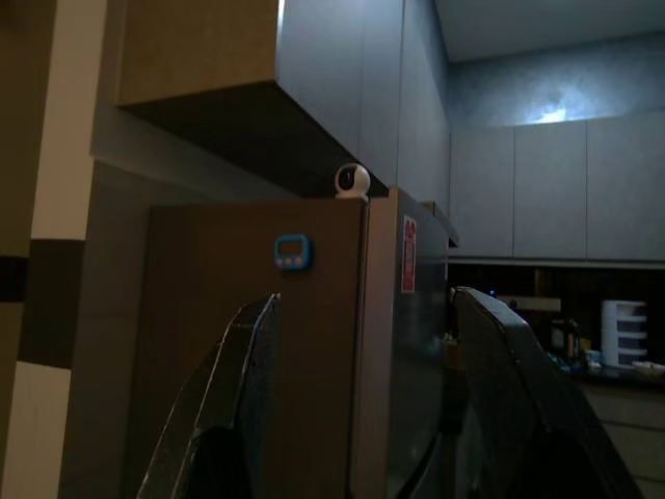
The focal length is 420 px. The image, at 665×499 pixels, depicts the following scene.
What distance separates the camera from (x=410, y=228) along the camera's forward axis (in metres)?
0.733

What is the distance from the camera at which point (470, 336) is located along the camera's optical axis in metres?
0.098

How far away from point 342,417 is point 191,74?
606 millimetres

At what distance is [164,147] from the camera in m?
0.880

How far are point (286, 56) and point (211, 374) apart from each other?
0.691 metres

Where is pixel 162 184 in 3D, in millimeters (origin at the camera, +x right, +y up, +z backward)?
(-353, 125, -875)

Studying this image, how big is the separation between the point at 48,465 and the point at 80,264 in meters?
0.321

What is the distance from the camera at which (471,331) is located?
0.319ft

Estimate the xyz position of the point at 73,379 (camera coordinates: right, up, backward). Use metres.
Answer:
(-0.421, -0.220, -0.682)

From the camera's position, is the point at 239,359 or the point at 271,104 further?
the point at 271,104

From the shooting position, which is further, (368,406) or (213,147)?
(213,147)

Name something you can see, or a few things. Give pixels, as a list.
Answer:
- fridge (311, 353)

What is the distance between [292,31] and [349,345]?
0.521 metres

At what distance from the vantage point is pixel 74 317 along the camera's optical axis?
69.9 cm

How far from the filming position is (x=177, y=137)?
0.910 meters

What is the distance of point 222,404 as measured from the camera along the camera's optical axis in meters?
0.072

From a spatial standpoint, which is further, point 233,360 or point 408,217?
point 408,217

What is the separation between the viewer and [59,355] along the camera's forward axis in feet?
2.305
